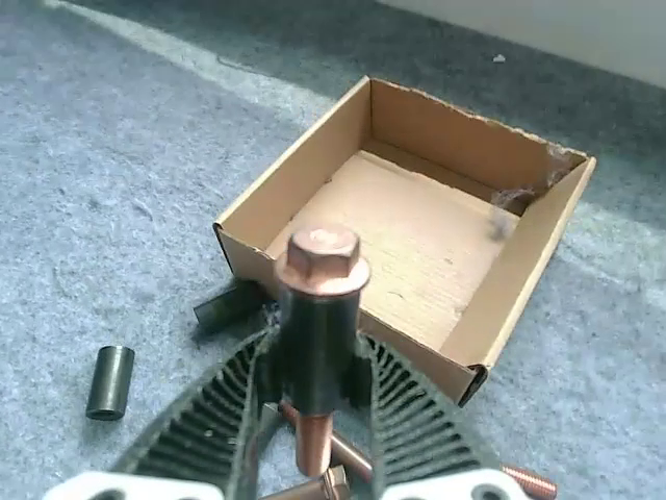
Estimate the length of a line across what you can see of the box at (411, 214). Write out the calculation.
Physical size ≈ 14.9 cm
Edges: (292, 146), (534, 285)
Apparent size = √((534 − 292)² + (285 − 146)²) = 279 px
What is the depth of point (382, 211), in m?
0.304
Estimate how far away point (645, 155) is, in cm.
33.4
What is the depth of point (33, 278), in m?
0.283
